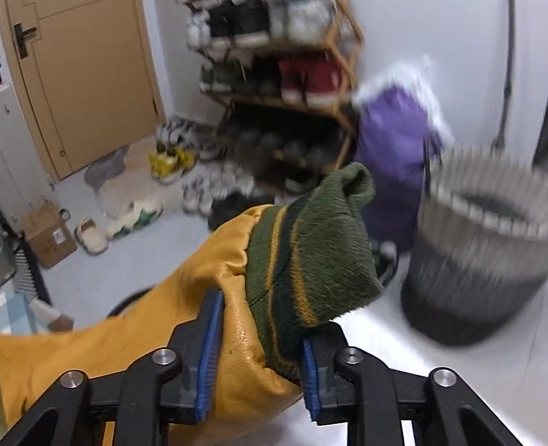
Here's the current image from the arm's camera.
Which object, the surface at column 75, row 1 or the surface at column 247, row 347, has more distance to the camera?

The surface at column 75, row 1.

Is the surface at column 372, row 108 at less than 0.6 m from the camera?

No.

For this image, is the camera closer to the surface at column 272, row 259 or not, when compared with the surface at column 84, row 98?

Yes.

